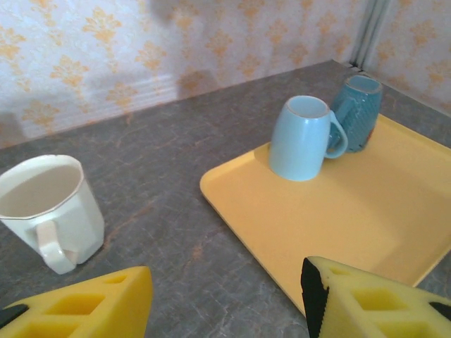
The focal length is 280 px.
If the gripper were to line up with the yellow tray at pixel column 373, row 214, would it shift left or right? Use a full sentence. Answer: The yellow tray lies to the gripper's right.
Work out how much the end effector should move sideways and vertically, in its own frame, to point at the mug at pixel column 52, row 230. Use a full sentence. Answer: To line the gripper up with the mug at pixel column 52, row 230 in its own frame, it should move 14 cm to the left and 7 cm down.
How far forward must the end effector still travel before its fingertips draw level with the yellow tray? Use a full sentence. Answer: In the gripper's forward direction, the gap from the tips to the yellow tray measures 24 cm.
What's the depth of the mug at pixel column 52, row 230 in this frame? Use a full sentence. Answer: The estimated depth of the mug at pixel column 52, row 230 from the camera is 23 cm.
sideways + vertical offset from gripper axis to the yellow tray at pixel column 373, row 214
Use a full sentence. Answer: The in-plane displacement from the gripper axis to the yellow tray at pixel column 373, row 214 amounts to 20 cm to the right and 14 cm down.
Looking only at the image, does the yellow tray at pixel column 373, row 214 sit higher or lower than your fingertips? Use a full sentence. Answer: In the image, the yellow tray at pixel column 373, row 214 appears higher than the fingertips.
